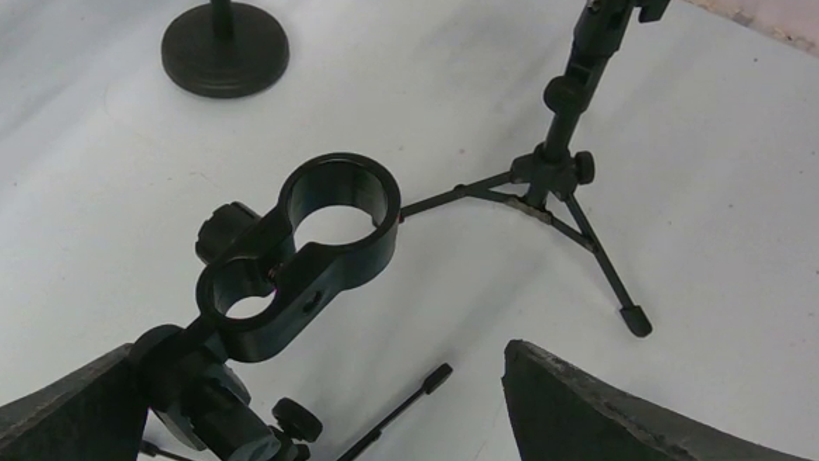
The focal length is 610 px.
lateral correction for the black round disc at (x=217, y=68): left
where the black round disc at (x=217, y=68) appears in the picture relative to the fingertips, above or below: above
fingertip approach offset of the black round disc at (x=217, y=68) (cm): 39.2
